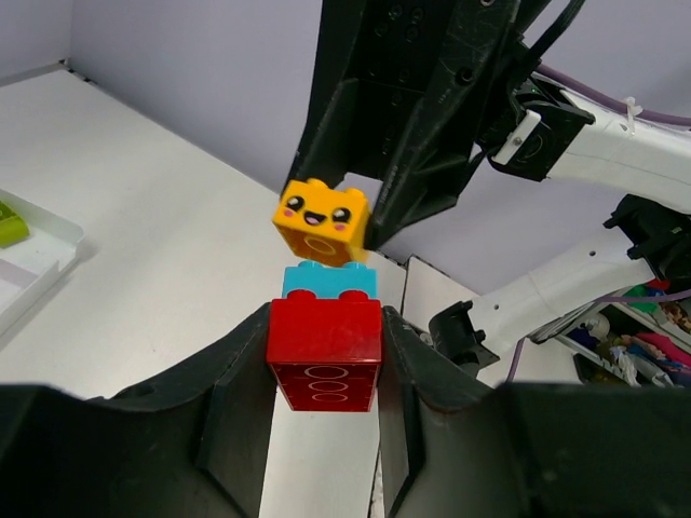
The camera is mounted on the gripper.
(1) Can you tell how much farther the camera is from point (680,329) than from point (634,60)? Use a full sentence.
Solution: The extra depth of point (680,329) over point (634,60) is 993 mm.
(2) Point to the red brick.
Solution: (324,357)
